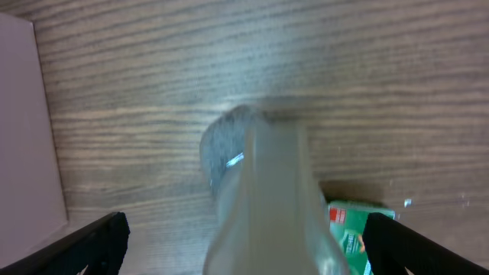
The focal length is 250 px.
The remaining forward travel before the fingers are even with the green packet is 0.081 m.
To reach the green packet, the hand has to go right.
